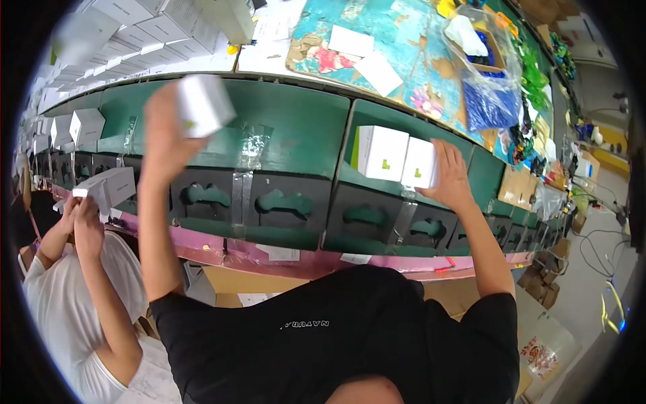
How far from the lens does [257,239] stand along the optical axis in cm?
48.7

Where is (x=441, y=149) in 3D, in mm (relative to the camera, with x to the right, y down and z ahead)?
(229, -101, 369)

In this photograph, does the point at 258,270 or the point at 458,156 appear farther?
the point at 258,270

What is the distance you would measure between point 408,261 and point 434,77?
63.6 centimetres

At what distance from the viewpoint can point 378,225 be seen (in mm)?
544

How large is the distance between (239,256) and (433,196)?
1.955 ft

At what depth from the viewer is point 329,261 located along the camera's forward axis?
2.176 feet

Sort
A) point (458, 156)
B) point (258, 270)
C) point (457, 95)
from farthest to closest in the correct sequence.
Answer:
point (258, 270)
point (457, 95)
point (458, 156)

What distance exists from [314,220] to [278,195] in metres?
0.104

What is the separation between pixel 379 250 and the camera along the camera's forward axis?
0.572 meters

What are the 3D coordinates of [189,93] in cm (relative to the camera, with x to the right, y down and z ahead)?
(-20.0, -15.2, 21.9)

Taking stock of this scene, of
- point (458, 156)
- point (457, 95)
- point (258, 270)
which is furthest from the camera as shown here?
point (258, 270)

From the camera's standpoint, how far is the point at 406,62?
403 mm

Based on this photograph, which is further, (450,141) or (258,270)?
(258,270)

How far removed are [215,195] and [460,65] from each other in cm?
72.4

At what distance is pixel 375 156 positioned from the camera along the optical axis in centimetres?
36.8

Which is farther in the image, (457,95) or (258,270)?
(258,270)

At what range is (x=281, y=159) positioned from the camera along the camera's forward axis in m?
0.459

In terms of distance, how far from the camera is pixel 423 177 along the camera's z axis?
1.299 ft

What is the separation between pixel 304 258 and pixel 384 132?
46.8cm

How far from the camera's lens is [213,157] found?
0.438 metres

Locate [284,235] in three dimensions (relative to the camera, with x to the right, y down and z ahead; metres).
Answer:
(-0.108, 0.087, 0.488)

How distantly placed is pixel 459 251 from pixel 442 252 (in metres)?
0.068
